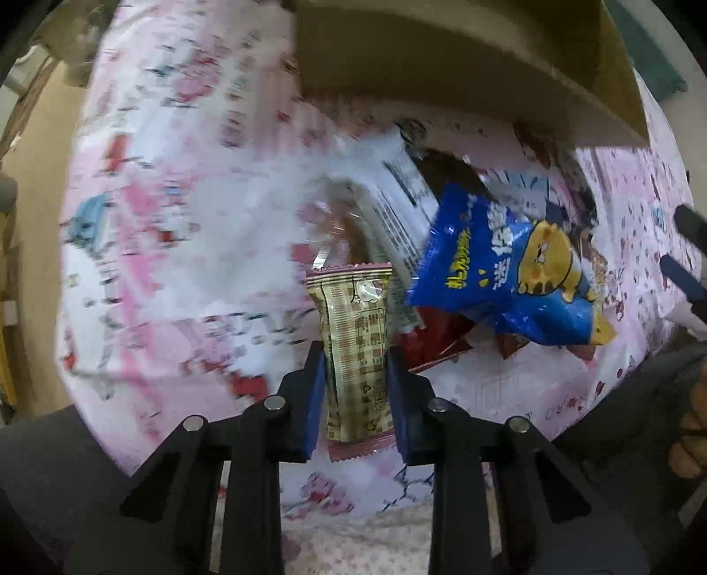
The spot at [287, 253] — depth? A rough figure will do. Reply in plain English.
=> The spot at [287, 253] lies at roughly 14 cm from the camera.
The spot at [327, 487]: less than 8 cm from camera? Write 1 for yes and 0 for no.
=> 0
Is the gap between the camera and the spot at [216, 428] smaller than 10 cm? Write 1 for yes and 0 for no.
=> 1
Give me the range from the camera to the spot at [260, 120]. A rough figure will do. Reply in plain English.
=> Seen from the camera, the spot at [260, 120] lies at a depth of 14 cm.
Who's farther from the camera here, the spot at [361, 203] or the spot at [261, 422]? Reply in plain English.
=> Looking at the spot at [361, 203] and the spot at [261, 422], the one further back is the spot at [361, 203].
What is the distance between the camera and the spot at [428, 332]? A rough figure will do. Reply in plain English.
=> In this image, the depth of the spot at [428, 332] is roughly 13 cm.
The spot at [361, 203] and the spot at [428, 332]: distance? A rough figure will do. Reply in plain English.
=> From the spot at [361, 203] to the spot at [428, 332] it is 7 cm.
